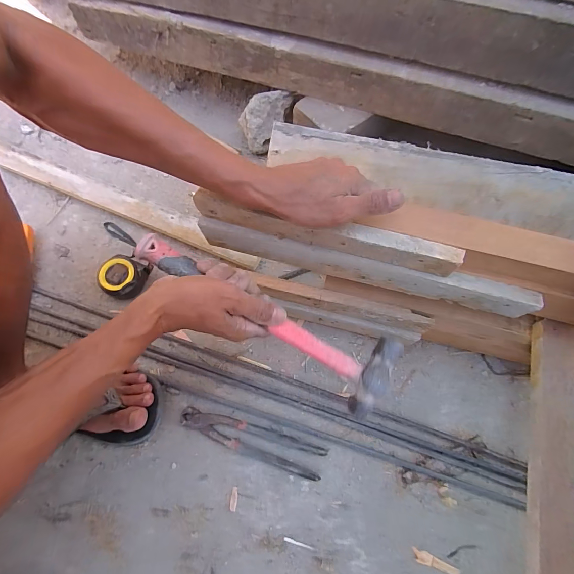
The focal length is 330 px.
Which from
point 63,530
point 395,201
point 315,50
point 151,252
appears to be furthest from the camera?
point 315,50

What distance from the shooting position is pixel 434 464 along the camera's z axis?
48.0 cm

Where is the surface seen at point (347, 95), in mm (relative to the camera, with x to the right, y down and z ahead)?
(108, -340, 578)

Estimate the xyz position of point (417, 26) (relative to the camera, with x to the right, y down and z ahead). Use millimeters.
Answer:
(191, -381, 476)

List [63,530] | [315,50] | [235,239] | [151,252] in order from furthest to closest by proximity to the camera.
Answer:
[315,50]
[63,530]
[235,239]
[151,252]

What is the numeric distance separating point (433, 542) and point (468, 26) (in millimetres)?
719

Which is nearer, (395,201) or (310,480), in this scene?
(395,201)

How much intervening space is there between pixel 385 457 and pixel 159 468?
337mm

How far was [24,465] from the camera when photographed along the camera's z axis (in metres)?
0.267

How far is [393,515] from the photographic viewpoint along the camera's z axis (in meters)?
0.458

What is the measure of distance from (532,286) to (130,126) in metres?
0.442

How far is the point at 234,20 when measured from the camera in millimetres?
559

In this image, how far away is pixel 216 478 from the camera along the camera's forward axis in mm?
479

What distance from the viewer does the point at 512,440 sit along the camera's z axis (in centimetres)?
49.7

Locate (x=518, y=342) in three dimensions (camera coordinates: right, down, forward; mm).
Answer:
(323, 77, 455)

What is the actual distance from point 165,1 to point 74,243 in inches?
17.93

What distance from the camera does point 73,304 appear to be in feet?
1.843

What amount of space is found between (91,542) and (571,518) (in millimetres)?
593

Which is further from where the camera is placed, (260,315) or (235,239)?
(235,239)

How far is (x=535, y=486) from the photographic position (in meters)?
0.366

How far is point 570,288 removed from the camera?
34.9cm

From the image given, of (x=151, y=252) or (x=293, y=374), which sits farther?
(x=293, y=374)

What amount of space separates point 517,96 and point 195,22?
1.803ft
